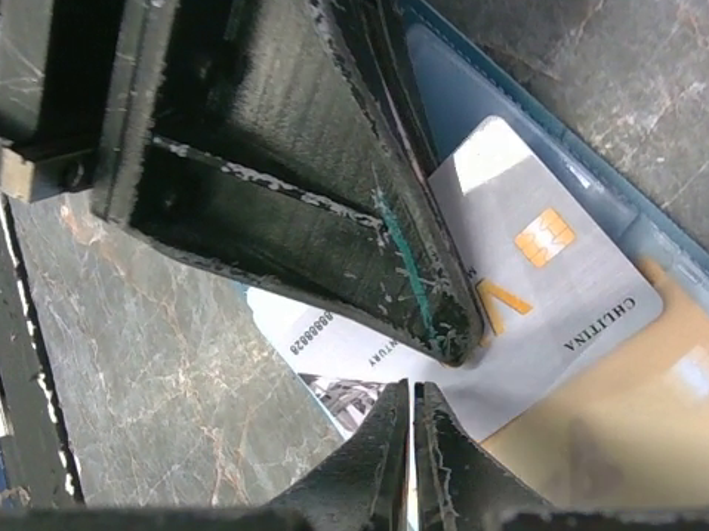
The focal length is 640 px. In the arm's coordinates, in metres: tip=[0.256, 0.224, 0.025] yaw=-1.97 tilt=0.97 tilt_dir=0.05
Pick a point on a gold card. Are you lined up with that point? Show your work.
Gold card: pixel (671, 431)
Spot straight below the gripper: (454, 384)
Gap right in the image ≈ 0.057 m
Gap up in the image ≈ -0.003 m
Image right, in the arm's axes = (cos(yaw), sin(yaw)) = (cos(-1.97), sin(-1.97)) = (-0.389, -0.921)
Image up, in the arm's axes = (-sin(yaw), cos(yaw)) = (0.921, -0.389)
Move = gap right * image right + gap up * image up = 0.057 * (-0.389, -0.921) + (-0.003) * (0.921, -0.389) = (-0.025, -0.051) m
Goal = tip + move = (0.256, 0.224) + (-0.025, -0.051) = (0.231, 0.173) m
Distance to move = sqrt((-0.025)^2 + (-0.051)^2) = 0.057 m
Lined up (within 0.02 m)? 0.057 >= 0.02, so no
